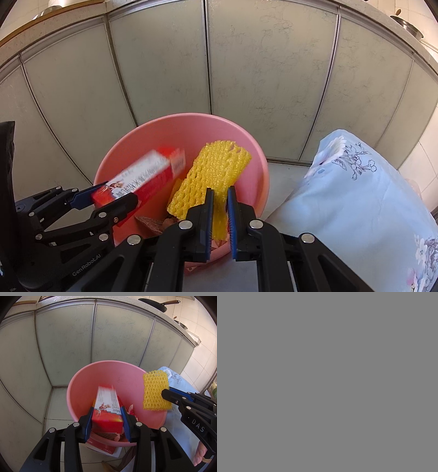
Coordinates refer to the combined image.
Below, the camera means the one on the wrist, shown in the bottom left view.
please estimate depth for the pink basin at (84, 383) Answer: 0.209 meters.
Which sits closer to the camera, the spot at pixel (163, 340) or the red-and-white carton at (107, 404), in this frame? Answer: The red-and-white carton at (107, 404).
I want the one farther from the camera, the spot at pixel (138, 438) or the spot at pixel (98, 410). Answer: The spot at pixel (98, 410).
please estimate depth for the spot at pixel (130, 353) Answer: 0.558 meters.
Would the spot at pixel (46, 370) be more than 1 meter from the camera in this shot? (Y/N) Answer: N.
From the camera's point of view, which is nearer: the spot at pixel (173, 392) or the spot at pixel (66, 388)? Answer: The spot at pixel (173, 392).
